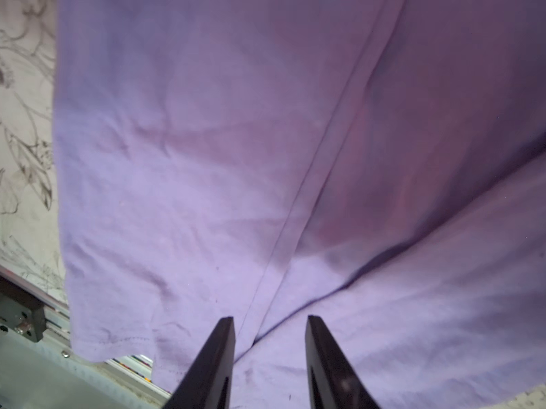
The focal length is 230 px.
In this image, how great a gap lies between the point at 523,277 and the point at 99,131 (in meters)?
0.204

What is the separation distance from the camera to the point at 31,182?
5.93 inches

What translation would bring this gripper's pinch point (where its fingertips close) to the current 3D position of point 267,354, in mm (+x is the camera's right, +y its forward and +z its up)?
(-4, 68, -50)

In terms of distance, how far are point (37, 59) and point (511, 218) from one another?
0.723 feet

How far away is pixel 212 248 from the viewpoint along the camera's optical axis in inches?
5.05

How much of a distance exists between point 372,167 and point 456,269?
0.059 meters

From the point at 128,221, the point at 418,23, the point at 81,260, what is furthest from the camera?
the point at 81,260

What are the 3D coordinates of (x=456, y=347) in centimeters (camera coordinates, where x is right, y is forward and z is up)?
(9.3, 12.0, -6.8)

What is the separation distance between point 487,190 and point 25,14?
209 mm

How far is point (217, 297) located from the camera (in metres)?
0.150

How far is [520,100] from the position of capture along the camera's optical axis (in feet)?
0.244

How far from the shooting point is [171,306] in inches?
6.49

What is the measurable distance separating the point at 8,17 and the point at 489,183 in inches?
8.59

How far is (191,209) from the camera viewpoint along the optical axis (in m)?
0.119

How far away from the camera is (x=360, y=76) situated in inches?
3.20

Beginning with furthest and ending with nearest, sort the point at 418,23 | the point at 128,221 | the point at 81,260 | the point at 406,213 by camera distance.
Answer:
1. the point at 81,260
2. the point at 128,221
3. the point at 406,213
4. the point at 418,23

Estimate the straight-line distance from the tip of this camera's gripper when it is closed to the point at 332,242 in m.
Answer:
0.047

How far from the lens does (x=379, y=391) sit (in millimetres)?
148

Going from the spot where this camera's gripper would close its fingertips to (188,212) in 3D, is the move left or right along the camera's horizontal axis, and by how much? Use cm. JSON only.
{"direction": "left", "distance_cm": 4.4}

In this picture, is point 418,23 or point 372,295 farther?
point 372,295

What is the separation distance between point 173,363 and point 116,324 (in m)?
0.058

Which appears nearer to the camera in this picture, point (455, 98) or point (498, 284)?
point (455, 98)

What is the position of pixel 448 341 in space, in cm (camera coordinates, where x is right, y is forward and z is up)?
(8.9, 12.0, -6.5)

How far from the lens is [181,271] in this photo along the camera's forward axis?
5.62 inches

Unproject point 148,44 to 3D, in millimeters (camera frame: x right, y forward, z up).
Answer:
(-50, 91, 60)

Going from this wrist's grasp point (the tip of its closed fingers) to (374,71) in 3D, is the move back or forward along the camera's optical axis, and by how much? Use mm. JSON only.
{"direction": "back", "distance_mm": 17}
